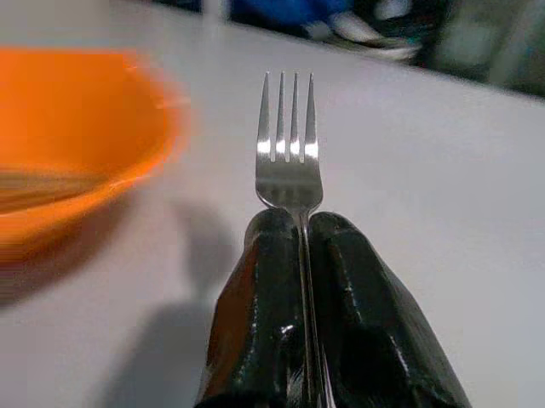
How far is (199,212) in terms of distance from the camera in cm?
18.1

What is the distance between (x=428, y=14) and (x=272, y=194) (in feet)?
3.29

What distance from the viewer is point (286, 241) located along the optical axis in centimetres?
7.5

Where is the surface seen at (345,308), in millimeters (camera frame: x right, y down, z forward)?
(13, 19, 62)

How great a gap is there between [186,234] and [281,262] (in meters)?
0.11

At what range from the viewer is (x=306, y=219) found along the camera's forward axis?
0.11 meters

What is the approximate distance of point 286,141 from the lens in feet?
0.44

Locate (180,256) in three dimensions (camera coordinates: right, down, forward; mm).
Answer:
(-43, 26, 160)

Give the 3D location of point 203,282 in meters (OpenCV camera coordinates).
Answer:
(-0.030, 0.036, 0.150)

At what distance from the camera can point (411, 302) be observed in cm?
6.5

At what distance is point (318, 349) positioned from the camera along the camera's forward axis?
71 millimetres

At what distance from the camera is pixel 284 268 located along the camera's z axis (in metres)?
0.07

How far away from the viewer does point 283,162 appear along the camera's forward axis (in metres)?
0.13

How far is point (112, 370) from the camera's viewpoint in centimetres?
11.8

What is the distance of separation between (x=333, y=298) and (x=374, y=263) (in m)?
0.01
